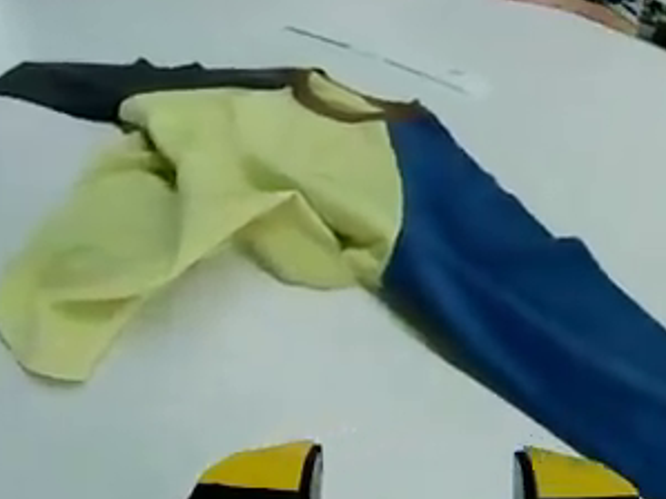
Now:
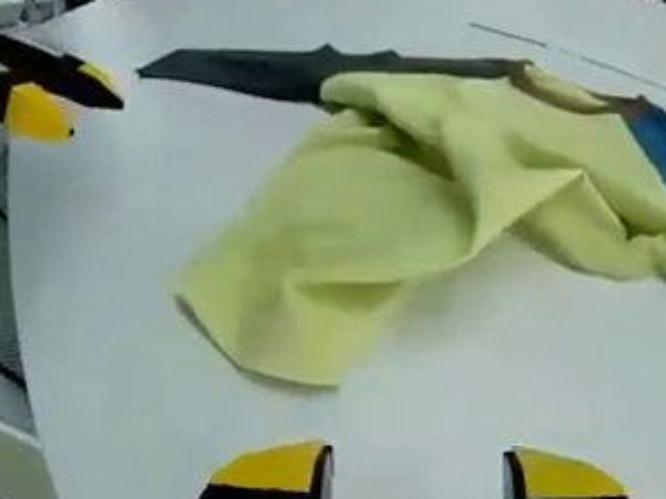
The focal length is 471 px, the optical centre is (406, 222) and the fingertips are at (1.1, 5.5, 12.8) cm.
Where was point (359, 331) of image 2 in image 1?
[100, 338]
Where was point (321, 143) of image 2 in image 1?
[102, 170]
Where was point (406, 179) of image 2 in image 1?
[158, 201]
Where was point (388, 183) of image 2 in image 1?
[142, 206]
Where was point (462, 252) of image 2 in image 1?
[167, 272]
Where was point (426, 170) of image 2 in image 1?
[175, 192]
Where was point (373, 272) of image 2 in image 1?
[106, 292]
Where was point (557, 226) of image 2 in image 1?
[272, 242]
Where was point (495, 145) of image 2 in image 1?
[229, 168]
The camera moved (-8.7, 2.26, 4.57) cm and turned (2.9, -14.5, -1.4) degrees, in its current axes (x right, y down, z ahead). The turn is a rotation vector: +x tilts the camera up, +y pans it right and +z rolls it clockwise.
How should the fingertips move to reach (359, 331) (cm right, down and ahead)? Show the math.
In image 1: (100, 338)
Lens distortion: too large to triangulate
Depth ≈ 18.4 cm
Right of the camera = (x − centre x) × depth / focal length = (359 − 406) × 18.4 / 471 = -1.8 cm
Down from the camera = (y − centre y) × depth / focal length = (331 − 222) × 18.4 / 471 = 4.3 cm
Offset = (right, down, depth) − fingertips = (-1.8, 4.3, 18.4) − (1.1, 5.5, 12.8) = (-2.9, -1.2, 5.6) cm
Between the fingers? no
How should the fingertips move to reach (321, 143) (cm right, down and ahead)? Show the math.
In image 1: (102, 170)
Lens distortion: too large to triangulate
Depth ≈ 28.9 cm
Right of the camera ≈ -5.3 cm
Down from the camera ≈ -5.0 cm
Offset = (right, down, depth) − fingertips = (-5.3, -5.0, 28.9) − (1.1, 5.5, 12.8) = (-6.4, -10.5, 16.1) cm
Between the fingers? no
